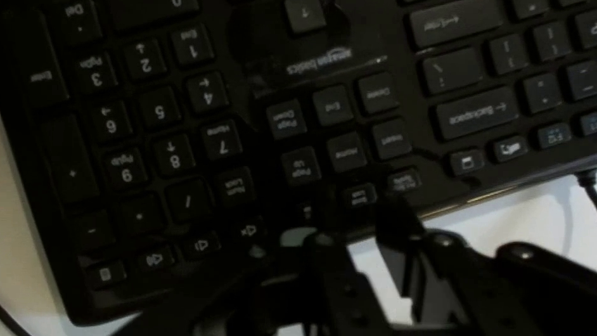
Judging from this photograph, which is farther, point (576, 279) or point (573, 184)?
point (573, 184)

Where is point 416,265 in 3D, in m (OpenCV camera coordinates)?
(0.033, 0.028, 0.134)

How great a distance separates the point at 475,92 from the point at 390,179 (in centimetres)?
5.1

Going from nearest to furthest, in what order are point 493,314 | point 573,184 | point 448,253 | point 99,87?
point 493,314, point 448,253, point 99,87, point 573,184

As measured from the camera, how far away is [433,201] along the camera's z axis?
0.638 ft

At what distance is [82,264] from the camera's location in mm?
178

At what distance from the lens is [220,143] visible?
0.182 meters

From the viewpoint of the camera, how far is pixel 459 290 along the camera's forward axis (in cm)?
10.1

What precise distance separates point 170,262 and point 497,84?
15.1 cm

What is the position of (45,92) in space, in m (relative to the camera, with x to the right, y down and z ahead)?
(-0.097, -0.029, 0.173)

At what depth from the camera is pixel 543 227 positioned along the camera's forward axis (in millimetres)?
227

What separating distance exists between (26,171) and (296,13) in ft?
0.398

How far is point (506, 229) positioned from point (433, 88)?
8.2 centimetres

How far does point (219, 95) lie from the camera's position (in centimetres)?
18.0

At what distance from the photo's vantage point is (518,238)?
0.225 m

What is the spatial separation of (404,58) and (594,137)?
8.8cm

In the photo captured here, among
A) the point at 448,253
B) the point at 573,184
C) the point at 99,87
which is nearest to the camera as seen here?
the point at 448,253

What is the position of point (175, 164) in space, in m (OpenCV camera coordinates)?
(-0.049, -0.001, 0.180)

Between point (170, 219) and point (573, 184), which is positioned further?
point (573, 184)

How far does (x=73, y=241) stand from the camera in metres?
0.176

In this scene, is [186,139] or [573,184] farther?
[573,184]

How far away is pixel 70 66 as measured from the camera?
0.174 m
